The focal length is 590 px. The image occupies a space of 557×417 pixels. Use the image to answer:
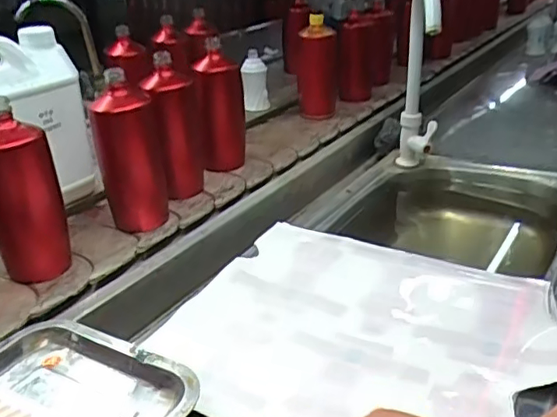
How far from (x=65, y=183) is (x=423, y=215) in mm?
566

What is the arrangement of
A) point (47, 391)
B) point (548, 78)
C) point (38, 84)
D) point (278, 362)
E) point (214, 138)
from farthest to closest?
point (548, 78), point (214, 138), point (38, 84), point (278, 362), point (47, 391)

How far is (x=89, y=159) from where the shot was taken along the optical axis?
87.3 centimetres

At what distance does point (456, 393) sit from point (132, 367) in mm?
272

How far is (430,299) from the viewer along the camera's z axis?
0.611 meters

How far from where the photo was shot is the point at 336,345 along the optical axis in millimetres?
563

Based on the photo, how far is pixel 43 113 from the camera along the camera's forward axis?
797mm

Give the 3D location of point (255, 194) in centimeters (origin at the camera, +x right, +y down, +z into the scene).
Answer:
(-3.4, -2.1, 88.9)

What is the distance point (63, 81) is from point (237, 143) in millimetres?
313

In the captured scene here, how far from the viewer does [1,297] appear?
0.664m

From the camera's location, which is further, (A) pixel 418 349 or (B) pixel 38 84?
(B) pixel 38 84

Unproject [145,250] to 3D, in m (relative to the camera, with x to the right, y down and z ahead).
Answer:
(-0.167, 0.052, 0.737)

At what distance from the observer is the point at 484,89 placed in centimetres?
183.9

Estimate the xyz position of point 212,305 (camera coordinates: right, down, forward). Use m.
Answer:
(-0.070, 0.103, 0.623)

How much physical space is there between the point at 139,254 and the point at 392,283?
1.027 ft

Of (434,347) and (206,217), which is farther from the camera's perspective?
(206,217)

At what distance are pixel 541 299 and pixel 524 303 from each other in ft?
0.065

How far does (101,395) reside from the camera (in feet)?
1.551

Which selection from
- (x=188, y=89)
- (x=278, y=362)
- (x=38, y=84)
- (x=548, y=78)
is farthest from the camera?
(x=548, y=78)

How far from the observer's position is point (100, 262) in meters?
0.732

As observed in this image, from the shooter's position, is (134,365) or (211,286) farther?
(211,286)

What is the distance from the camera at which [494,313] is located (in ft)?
1.890

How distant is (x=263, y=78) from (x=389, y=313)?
2.457 feet
